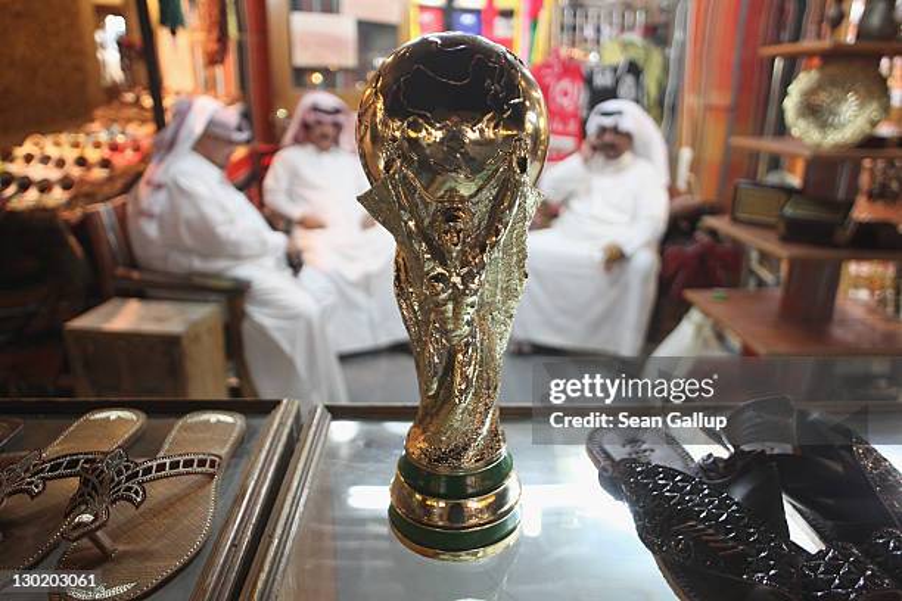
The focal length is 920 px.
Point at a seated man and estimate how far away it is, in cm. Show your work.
Location: (232, 246)
Edge pixels: (161, 131), (323, 399)
Size in the image = √((323 − 161)² + (399 − 131)²) = 313 px
Real size ≈ 108.1 cm
Depth = focal length × real size / size in the image = 920 × 108.1 / 313 = 317.7 cm
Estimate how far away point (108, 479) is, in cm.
155.0
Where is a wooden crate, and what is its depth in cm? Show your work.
Location: (148, 349)
Edge pixels: (67, 348), (224, 351)
Size in the image = √((224 − 67)² + (351 − 348)²) = 157 px
Real size ≈ 45.3 cm
Depth = focal length × real size / size in the image = 920 × 45.3 / 157 = 265.5 cm
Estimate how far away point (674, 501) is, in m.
1.548
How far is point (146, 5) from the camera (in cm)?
312.5
